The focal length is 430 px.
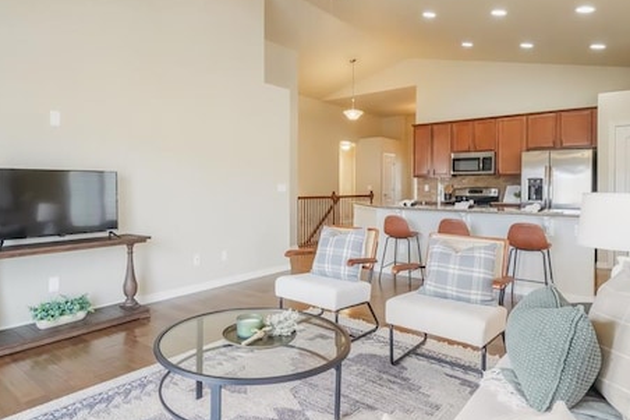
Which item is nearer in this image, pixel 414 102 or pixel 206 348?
pixel 206 348

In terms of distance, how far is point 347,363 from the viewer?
303 centimetres

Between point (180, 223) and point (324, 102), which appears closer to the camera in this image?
point (180, 223)

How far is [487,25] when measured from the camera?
5.68 m

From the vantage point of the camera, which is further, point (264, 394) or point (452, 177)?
point (452, 177)

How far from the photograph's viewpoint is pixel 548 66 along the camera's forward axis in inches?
291

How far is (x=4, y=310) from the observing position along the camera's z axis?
3318mm

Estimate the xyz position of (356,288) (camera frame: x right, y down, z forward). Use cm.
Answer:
(31, 62, 352)

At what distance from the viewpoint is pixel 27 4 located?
10.8 ft

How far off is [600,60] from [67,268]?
7.54m

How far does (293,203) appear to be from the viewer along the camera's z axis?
26.4 ft

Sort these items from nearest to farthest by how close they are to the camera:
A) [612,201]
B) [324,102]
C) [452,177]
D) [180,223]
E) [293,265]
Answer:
[612,201] → [180,223] → [293,265] → [452,177] → [324,102]

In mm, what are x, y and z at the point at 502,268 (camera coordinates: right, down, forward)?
(1317, 408, 3229)

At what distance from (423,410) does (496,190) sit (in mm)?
6445

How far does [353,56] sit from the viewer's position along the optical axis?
7964 millimetres

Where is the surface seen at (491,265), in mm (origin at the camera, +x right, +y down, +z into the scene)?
(1168, 366, 3038)

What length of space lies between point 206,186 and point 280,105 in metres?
1.77

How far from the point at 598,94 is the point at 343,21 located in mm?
4054

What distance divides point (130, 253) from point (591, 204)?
3507mm

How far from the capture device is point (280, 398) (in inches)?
98.5

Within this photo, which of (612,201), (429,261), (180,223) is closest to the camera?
(612,201)

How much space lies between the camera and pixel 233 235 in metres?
5.40

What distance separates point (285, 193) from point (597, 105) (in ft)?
16.2
